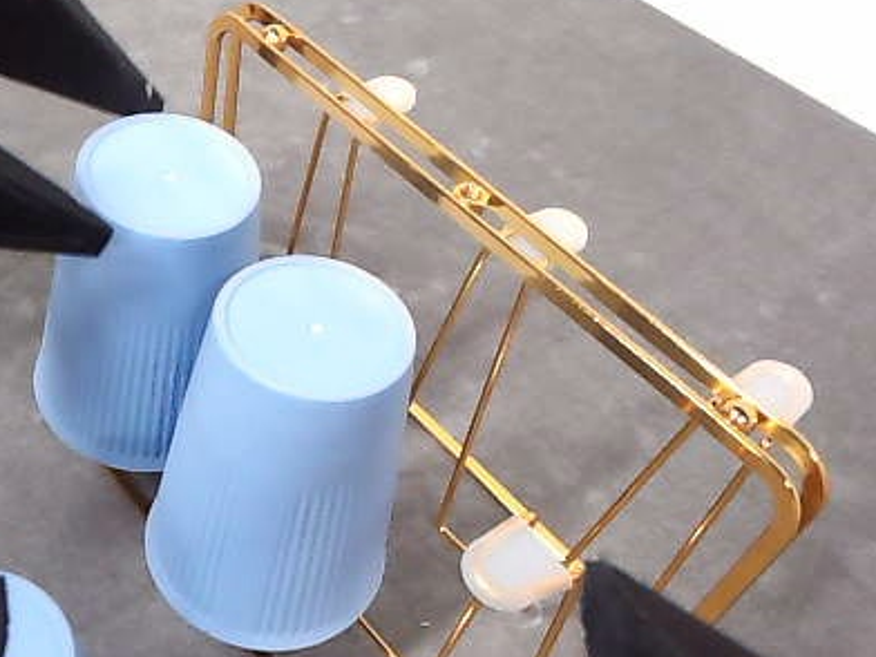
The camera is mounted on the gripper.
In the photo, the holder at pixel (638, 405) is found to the right of the gripper.
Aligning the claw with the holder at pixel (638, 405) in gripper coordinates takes 15.8 cm right and 11.8 cm down.
